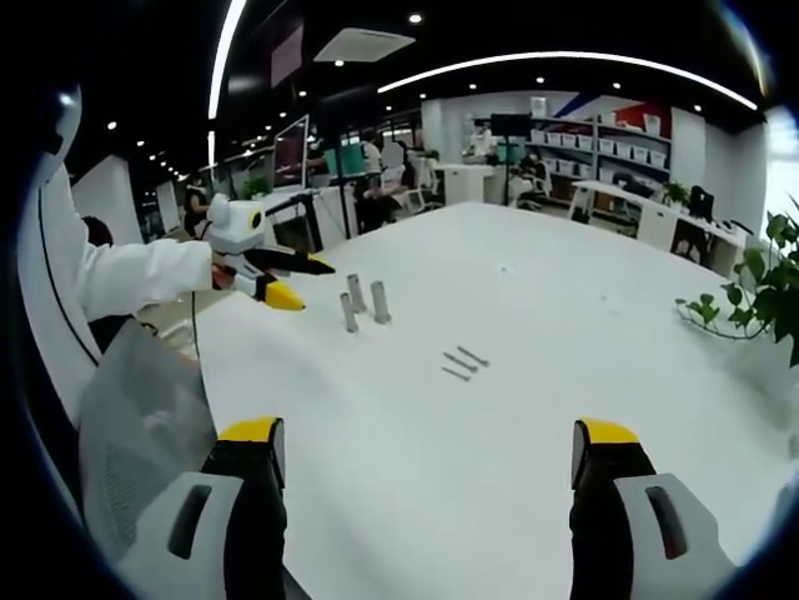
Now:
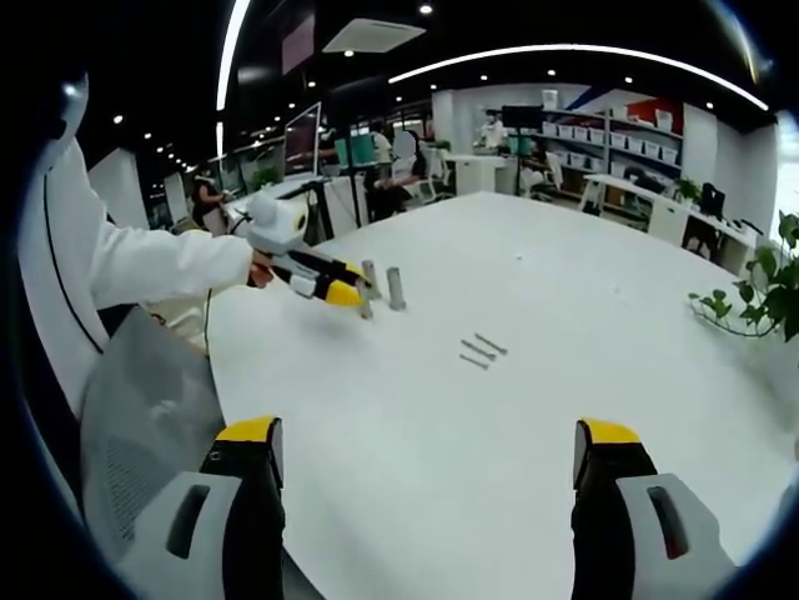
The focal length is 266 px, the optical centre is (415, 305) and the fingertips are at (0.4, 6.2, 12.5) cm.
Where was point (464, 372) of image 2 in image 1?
[447, 385]
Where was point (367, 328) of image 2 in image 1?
[353, 340]
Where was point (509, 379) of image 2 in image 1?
[494, 389]
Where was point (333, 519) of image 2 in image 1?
[333, 522]
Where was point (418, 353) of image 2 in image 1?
[402, 365]
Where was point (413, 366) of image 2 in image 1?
[397, 378]
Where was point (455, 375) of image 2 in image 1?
[439, 387]
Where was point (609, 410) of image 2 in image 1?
[602, 412]
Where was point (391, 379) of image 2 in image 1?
[376, 390]
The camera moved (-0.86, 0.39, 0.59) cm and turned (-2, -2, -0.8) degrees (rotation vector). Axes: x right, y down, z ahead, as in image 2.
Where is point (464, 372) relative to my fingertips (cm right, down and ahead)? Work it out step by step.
Match in image 1: (447, 385)
Lens distortion: small
With the camera's turn undone = (447, 385) rotated by (2, 2, 0.8) degrees = (455, 376)
Parallax in x = 455 - 464 = -9 px, too small to triangulate
Depth by eye ≈ 29.5 cm
Right of the camera ≈ 5.6 cm
Down from the camera ≈ 7.7 cm
Offset = (right, down, depth) - fingertips = (5.6, 7.7, 29.5) - (0.4, 6.2, 12.5) = (5.2, 1.5, 17.0) cm
Between the fingers? no
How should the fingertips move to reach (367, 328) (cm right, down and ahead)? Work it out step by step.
Match in image 1: (353, 340)
Lens distortion: small
With the camera's turn undone = (353, 340) rotated by (2, 2, 0.8) degrees = (363, 330)
Parallax in x = 363 - 367 = -4 px, too small to triangulate
Depth by eye ≈ 38.1 cm
Right of the camera ≈ -7.0 cm
Down from the camera ≈ 3.2 cm
Offset = (right, down, depth) - fingertips = (-7.0, 3.2, 38.1) - (0.4, 6.2, 12.5) = (-7.4, -3.0, 25.6) cm
Between the fingers? no
